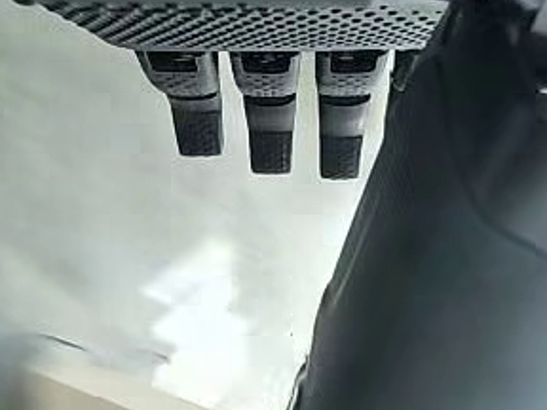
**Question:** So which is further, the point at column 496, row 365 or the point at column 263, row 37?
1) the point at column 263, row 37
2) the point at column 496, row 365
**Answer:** 1

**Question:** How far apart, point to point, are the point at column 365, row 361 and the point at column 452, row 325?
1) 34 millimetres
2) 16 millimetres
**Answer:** 2

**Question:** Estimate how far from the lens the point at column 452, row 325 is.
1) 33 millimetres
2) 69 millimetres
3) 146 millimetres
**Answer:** 2

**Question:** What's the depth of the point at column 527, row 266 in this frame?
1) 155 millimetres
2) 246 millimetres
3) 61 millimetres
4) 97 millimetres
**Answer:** 3

